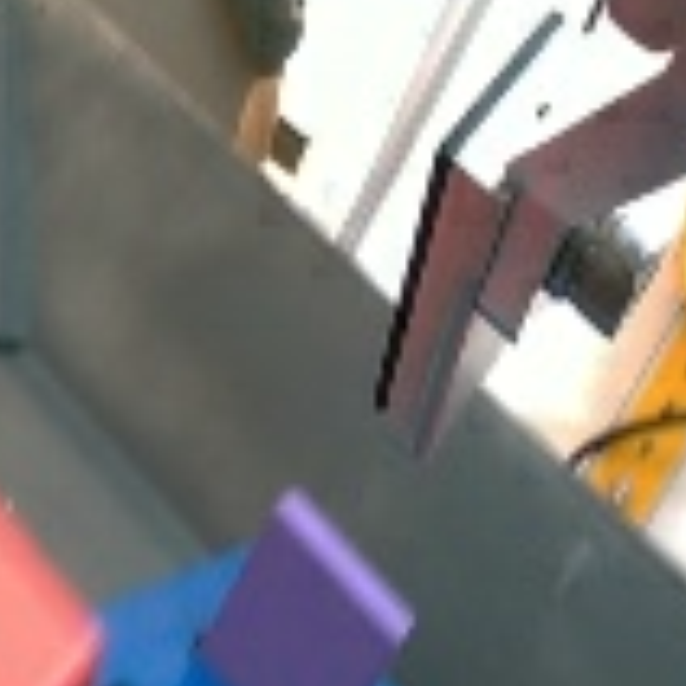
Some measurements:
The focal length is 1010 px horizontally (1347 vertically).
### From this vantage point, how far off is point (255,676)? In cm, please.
34.6 centimetres

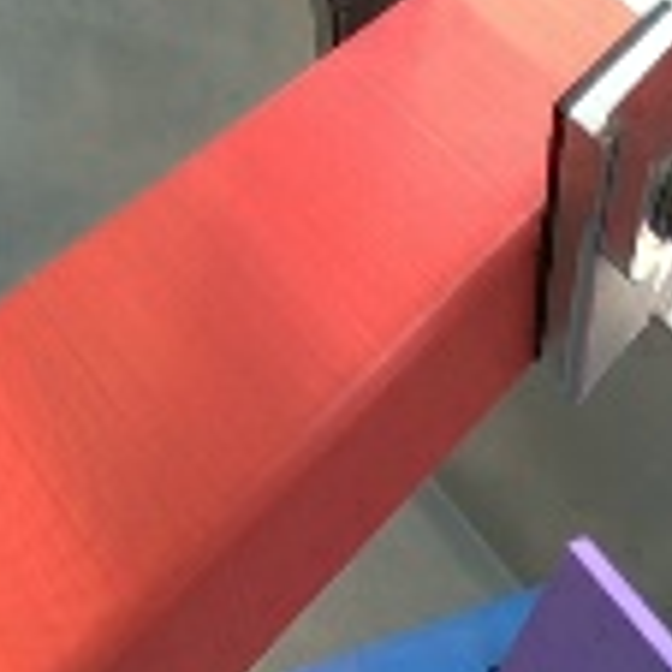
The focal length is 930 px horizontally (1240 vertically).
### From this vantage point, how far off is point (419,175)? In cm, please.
11.7 centimetres

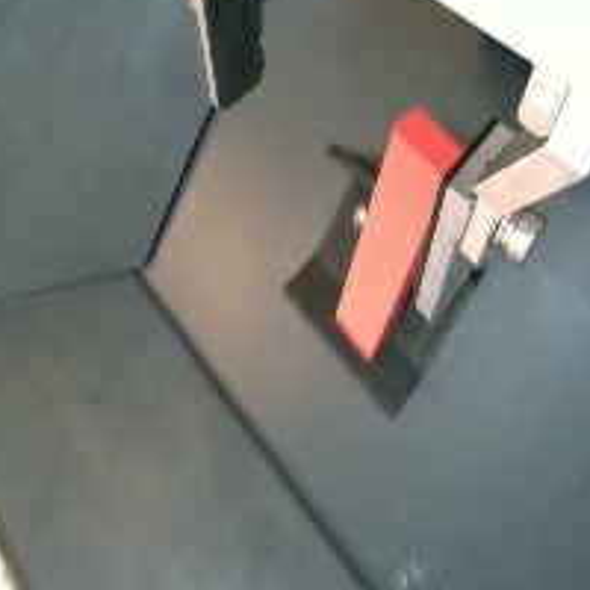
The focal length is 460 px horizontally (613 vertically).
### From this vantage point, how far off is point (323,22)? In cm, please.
39.2 centimetres

